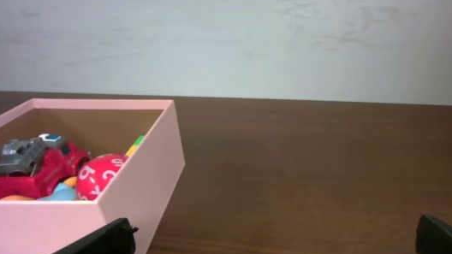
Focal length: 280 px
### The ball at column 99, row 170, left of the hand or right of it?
left

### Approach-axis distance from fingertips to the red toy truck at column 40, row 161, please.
roughly 18.7 centimeters

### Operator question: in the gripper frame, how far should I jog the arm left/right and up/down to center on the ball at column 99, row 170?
left by 15.5 centimeters, down by 6.7 centimeters

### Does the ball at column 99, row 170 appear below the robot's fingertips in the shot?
nope

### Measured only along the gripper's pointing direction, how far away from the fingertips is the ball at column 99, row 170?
roughly 14.3 centimeters

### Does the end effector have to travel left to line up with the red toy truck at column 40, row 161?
yep

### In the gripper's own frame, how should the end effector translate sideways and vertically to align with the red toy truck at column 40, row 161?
left by 24.9 centimeters, down by 8.3 centimeters

